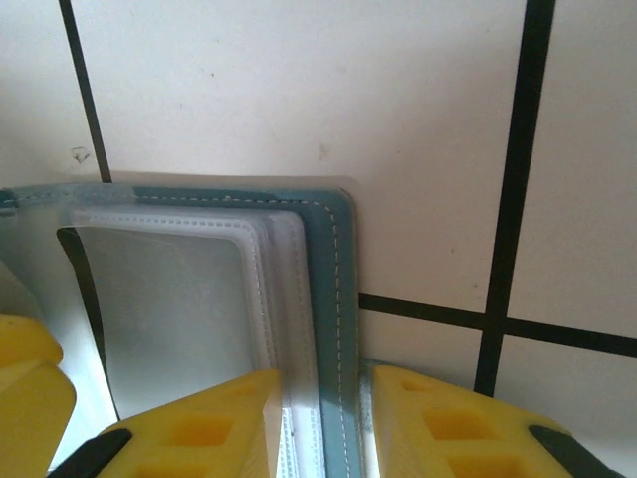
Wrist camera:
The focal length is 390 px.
Give an estimate of the distance between the spot at (279, 56) and the spot at (104, 206). Measure in mm. Tell me briefly. approx 61 millimetres
Is the camera more than 60 millimetres away from the spot at (148, 86)? (Y/N) Y.
Quick one: depth of the spot at (470, 176)? Measure in mm. Answer in a sentence. I'd say 69 millimetres.
Does the spot at (24, 438) lie beyond 37 millimetres of the camera? (Y/N) Y.
Can you tell if the spot at (76, 254) is more than 220 millimetres away from the camera? (Y/N) N.
What's the distance to the spot at (595, 383) from the camera position? Measure in mm. Tell me briefly. 74 millimetres from the camera.
